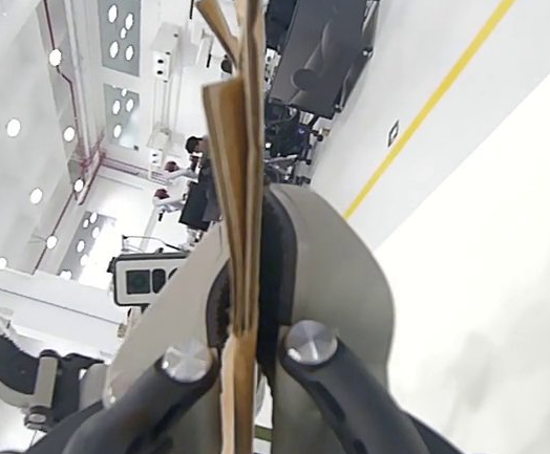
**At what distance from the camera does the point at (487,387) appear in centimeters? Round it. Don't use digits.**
thirty-five centimetres

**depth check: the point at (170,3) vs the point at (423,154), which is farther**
the point at (170,3)

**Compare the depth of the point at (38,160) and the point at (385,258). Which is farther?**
the point at (38,160)

